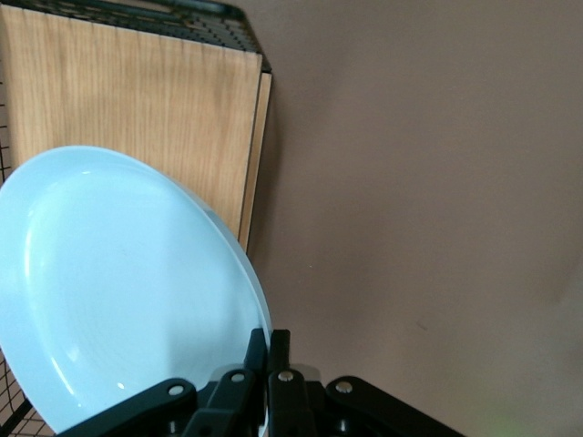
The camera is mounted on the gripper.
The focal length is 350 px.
**Question:** Depth reading at the spot at pixel (485, 163) in inches? Answer in a sentence.
**Answer:** Its depth is about 15.5 inches.

**Question:** In this picture, how far from the camera is the spot at pixel (291, 316) in inches? Tell me briefly.
**Answer:** 18.0 inches or so.

**Question:** Which sits further from the lens, the spot at pixel (116, 406) or the spot at pixel (206, 61)? Tell me briefly.
**Answer:** The spot at pixel (206, 61).

